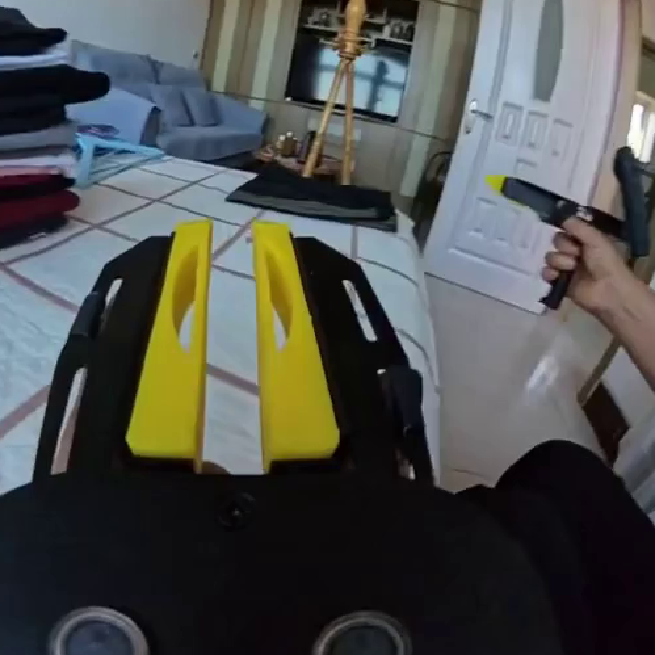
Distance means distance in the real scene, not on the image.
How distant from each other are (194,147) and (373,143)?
8.096 ft

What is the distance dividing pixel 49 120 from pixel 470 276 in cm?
299.1

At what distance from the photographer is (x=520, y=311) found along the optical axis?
9.360ft

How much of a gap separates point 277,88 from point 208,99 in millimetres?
1058

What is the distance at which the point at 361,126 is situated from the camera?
13.549ft

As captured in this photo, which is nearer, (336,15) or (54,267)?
(54,267)

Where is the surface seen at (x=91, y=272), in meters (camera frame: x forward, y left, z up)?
(0.443, 0.331, 0.065)

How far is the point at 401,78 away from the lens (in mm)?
3890

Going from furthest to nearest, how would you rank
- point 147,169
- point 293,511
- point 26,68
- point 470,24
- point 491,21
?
point 470,24, point 491,21, point 147,169, point 26,68, point 293,511

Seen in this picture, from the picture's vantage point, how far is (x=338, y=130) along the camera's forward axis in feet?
12.744

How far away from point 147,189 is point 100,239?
360 mm

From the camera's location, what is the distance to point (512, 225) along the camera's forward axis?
2640 millimetres

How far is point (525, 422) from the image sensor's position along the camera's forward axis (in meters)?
1.683

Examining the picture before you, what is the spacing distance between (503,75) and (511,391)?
208.2 cm

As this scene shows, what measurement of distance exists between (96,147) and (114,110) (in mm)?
1324

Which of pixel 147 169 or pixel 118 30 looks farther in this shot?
pixel 118 30

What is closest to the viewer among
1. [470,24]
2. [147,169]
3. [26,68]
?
[26,68]

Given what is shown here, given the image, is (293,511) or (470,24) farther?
(470,24)

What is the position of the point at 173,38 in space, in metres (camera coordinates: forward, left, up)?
(3.140, 1.664, 3.377)

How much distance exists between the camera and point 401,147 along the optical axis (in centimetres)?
421.5

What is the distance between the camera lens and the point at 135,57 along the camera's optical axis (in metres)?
2.416

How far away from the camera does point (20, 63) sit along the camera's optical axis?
27.2 cm

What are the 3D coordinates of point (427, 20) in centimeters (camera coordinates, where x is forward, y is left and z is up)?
(344.0, -150.6, 351.2)
